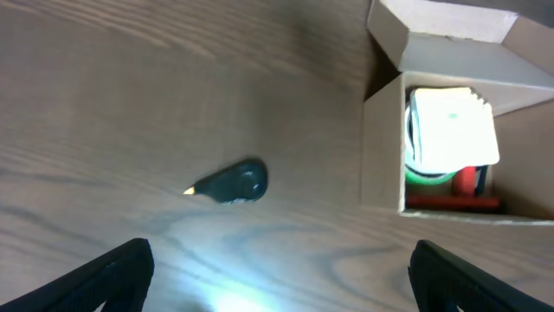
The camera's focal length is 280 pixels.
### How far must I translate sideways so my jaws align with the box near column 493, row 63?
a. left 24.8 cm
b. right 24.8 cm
b. right 24.8 cm

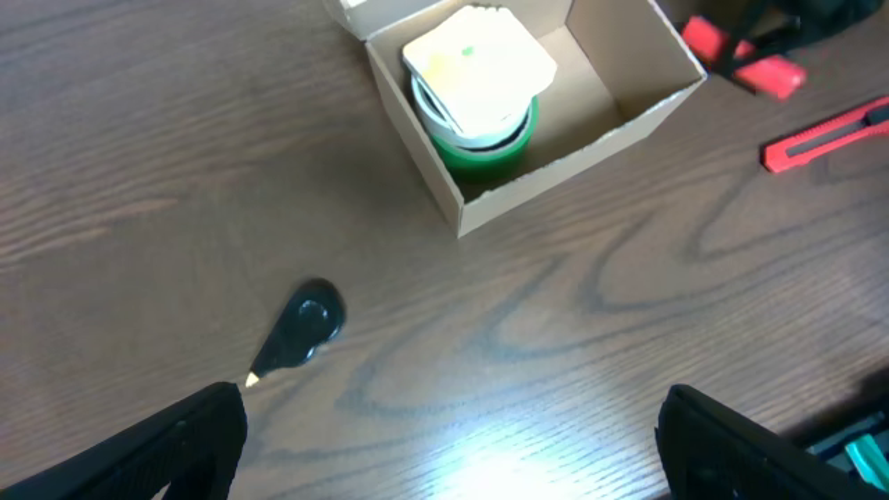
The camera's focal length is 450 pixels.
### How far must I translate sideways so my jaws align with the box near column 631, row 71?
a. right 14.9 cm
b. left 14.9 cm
a. right 14.9 cm

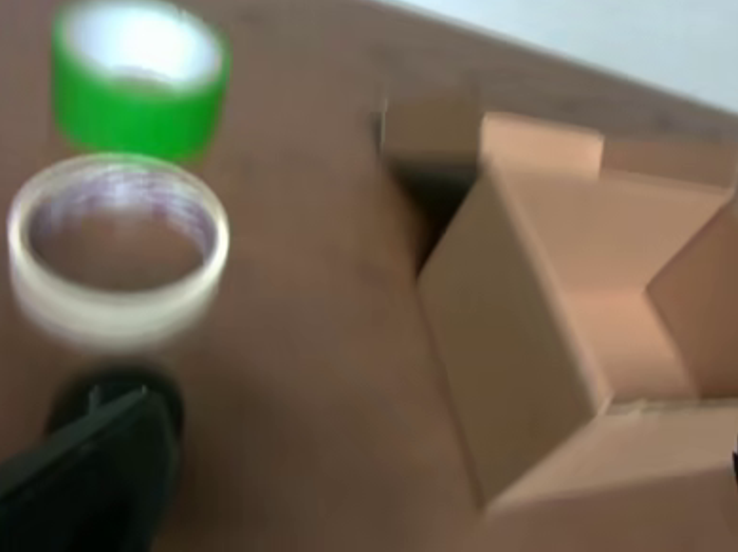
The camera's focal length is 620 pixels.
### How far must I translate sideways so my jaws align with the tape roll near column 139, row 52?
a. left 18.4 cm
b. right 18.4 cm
a. left 18.4 cm

